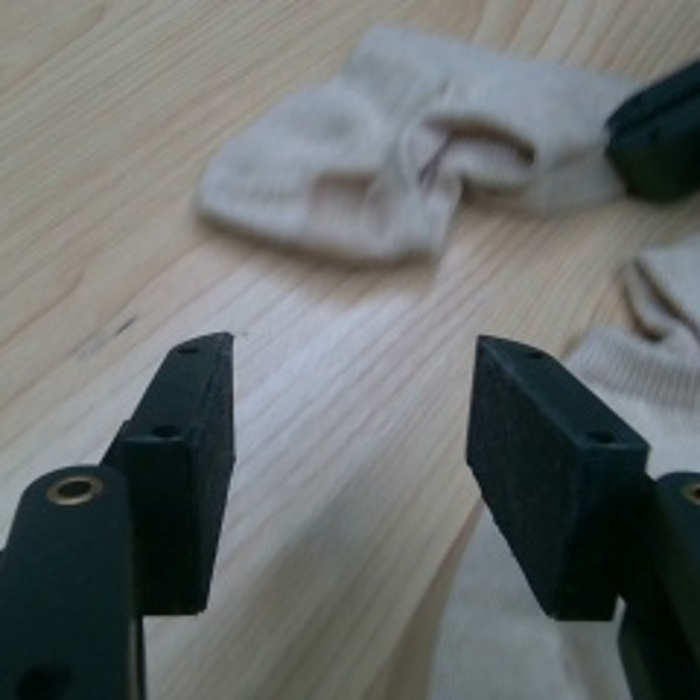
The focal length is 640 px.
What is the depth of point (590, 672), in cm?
10.8
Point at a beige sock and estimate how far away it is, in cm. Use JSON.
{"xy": [438, 118], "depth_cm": 18.2}
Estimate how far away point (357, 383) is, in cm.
15.0
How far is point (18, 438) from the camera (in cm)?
14.5
